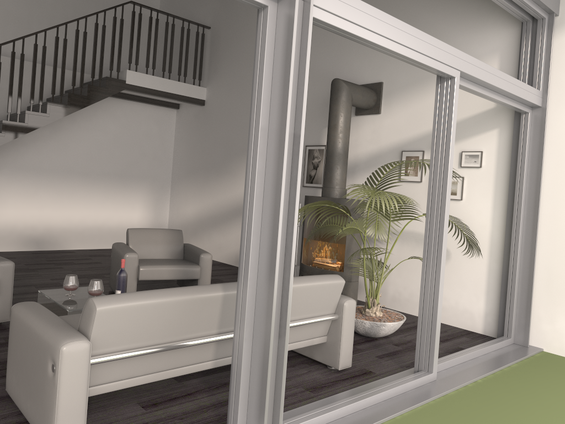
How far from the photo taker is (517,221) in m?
4.53

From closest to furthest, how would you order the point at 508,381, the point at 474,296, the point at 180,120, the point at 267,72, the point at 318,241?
1. the point at 267,72
2. the point at 508,381
3. the point at 474,296
4. the point at 318,241
5. the point at 180,120

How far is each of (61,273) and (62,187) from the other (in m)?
2.30

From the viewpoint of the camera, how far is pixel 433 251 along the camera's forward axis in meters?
3.48

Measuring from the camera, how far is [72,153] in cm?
824

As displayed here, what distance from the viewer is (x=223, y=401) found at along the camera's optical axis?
2.93 meters

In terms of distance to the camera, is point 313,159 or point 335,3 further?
point 313,159

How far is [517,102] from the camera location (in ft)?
14.2

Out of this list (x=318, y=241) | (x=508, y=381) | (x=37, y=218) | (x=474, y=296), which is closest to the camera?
(x=508, y=381)

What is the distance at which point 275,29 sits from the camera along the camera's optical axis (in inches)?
94.0

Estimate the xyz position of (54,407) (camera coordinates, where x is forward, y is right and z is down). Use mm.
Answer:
(2188, -1021, 960)

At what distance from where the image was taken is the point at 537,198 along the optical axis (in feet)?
14.7

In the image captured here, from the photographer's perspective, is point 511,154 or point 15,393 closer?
point 15,393

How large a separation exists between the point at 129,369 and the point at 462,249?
3692 mm

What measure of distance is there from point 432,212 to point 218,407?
1.94 m

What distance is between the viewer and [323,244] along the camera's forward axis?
19.7 ft

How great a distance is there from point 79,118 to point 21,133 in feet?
5.10

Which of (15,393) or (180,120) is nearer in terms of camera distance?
(15,393)

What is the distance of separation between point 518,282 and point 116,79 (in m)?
6.28

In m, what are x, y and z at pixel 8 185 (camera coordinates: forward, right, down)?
(7.61, -4.27, -0.12)

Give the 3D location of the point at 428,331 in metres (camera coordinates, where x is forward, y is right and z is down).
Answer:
(3.48, 1.04, 0.99)

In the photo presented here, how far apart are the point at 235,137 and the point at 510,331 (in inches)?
199

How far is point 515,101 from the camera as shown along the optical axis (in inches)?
169
